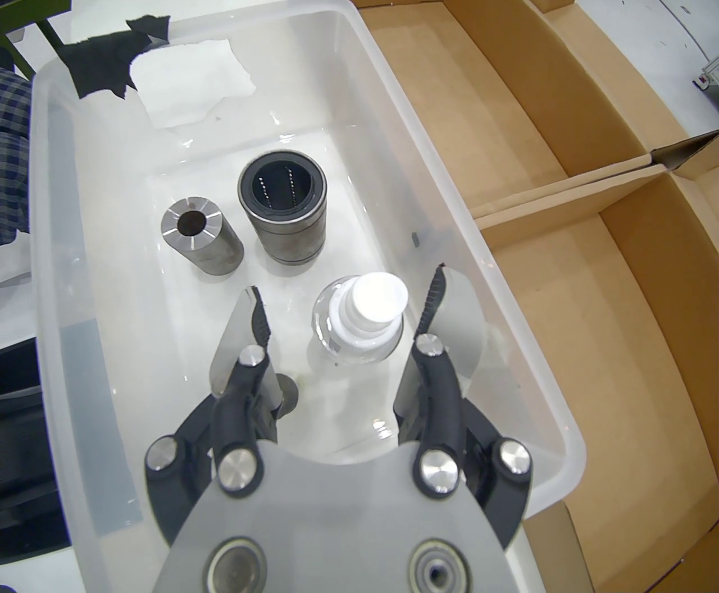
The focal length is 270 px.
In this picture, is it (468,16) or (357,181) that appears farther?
(468,16)

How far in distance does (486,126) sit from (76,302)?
35.2 cm

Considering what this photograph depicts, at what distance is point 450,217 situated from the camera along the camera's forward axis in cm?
13.2

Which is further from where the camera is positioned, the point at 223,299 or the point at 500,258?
the point at 500,258

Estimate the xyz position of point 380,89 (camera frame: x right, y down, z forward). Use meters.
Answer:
(0.019, -0.114, 0.153)

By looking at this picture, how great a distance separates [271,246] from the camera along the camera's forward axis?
18.5 cm

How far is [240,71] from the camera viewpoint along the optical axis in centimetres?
18.2

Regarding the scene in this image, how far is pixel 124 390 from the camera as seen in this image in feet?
0.60

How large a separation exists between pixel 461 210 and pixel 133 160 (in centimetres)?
25.4

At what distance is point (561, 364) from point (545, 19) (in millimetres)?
320

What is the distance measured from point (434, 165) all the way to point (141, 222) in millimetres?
227

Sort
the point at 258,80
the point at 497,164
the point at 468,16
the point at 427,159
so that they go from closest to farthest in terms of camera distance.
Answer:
1. the point at 427,159
2. the point at 258,80
3. the point at 497,164
4. the point at 468,16

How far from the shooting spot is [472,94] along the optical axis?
278 millimetres

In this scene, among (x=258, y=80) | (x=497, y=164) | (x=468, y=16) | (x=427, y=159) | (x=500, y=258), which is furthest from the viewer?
(x=468, y=16)

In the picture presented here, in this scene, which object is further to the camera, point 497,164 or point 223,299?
point 497,164

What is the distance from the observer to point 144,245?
211mm

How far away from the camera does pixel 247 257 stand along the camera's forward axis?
217 mm

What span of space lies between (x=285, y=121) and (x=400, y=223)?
14.4cm

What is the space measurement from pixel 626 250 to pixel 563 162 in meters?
0.11

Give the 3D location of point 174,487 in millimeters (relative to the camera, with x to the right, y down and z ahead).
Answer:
(-41, 49, 61)

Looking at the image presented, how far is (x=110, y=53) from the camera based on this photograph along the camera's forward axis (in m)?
0.14

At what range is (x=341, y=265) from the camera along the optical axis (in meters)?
0.22

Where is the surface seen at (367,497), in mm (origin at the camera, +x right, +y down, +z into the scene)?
(4, 44, 53)
